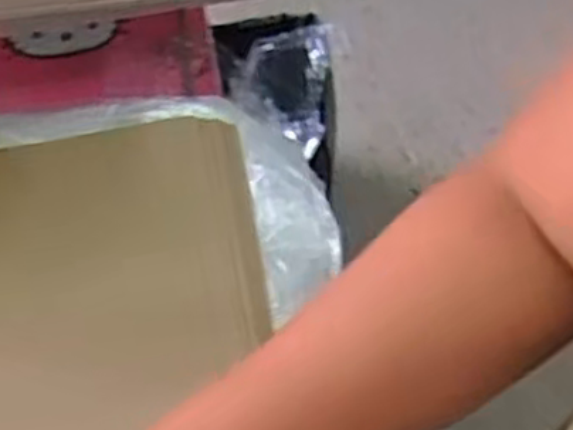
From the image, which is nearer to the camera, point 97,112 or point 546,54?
point 97,112

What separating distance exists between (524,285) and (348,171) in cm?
122.2

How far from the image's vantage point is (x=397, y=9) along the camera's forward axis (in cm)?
187.3

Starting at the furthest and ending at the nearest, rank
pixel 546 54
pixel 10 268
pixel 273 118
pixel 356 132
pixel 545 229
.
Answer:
1. pixel 546 54
2. pixel 356 132
3. pixel 273 118
4. pixel 10 268
5. pixel 545 229

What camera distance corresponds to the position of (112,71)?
0.619m

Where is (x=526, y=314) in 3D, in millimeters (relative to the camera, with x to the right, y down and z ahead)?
(91, 38, 384)

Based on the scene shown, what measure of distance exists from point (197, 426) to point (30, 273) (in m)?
0.212

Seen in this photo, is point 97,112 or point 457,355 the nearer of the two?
point 457,355

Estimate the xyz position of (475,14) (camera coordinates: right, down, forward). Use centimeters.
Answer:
(35.1, -37.6, 190.3)

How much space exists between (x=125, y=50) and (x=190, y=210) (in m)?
0.134

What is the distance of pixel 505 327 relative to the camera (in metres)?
0.384

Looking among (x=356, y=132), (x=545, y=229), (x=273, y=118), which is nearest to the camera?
(x=545, y=229)

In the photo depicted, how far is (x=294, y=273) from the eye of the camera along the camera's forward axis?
536 millimetres

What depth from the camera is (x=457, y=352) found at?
38.3 centimetres

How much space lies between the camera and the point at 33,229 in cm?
54.5

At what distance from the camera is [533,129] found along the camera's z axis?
37.9 centimetres

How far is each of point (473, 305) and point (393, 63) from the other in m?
1.443

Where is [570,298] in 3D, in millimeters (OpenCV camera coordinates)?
(107, 32, 384)

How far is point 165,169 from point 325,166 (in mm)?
633

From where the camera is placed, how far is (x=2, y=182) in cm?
54.9

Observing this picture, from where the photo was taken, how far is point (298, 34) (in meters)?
1.274

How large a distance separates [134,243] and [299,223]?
0.097 m
